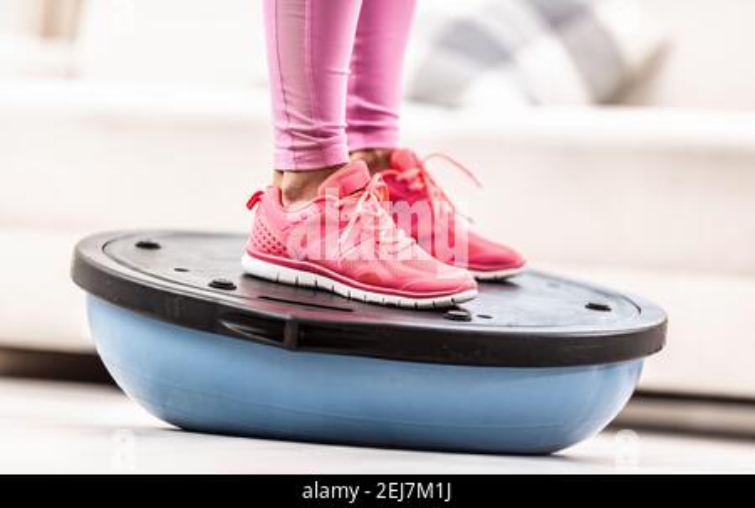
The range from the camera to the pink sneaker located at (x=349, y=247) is 6.6 feet.
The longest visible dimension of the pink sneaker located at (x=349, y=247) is 0.8 feet.
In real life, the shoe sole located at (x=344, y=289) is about 0.8 feet long.
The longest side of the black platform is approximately 2.0 feet.
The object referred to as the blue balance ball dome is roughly 1.9 feet long.
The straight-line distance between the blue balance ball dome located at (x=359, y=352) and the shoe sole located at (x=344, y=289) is 0.4 feet.
